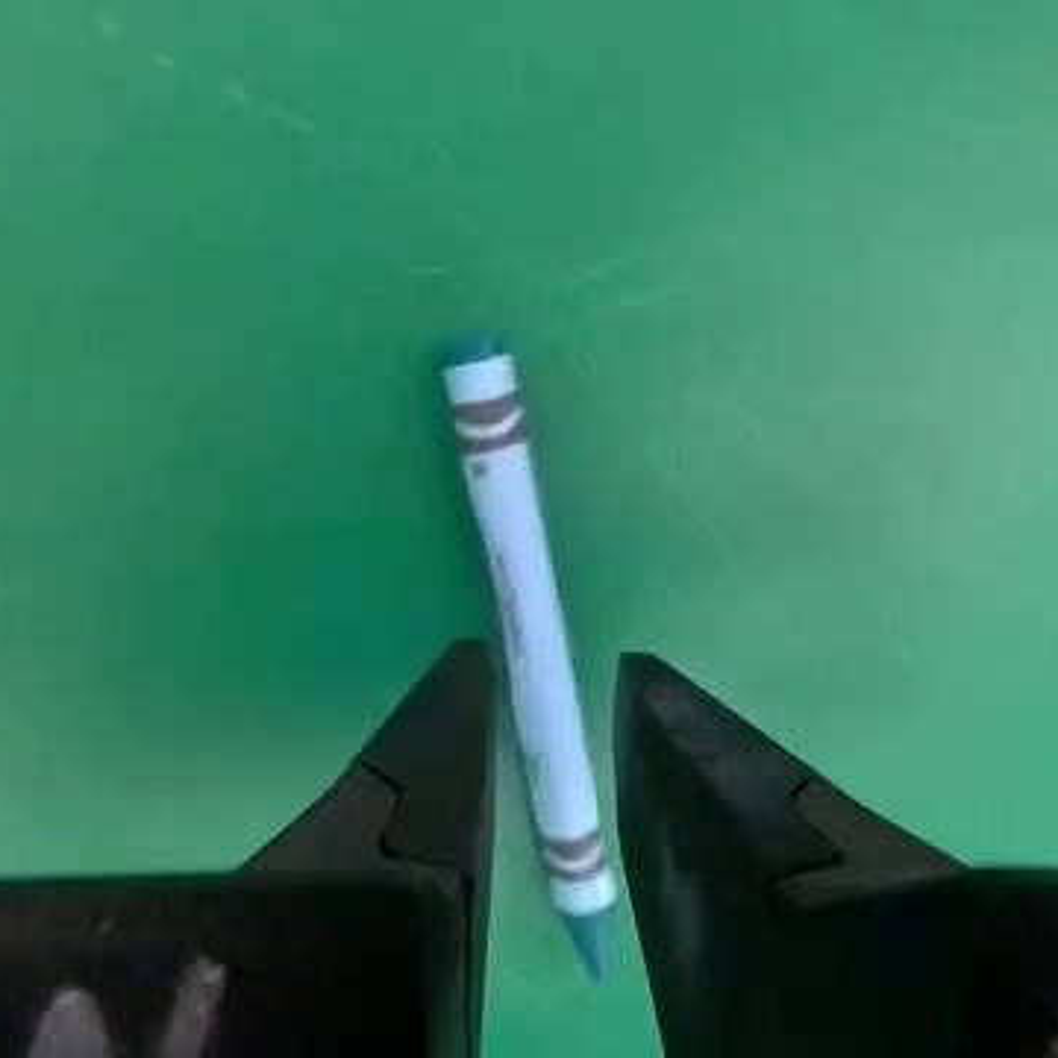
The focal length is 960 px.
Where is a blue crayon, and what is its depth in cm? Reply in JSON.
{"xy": [518, 601], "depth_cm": 12.7}
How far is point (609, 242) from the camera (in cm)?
12.9
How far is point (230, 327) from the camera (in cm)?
12.6
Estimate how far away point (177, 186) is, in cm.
12.2
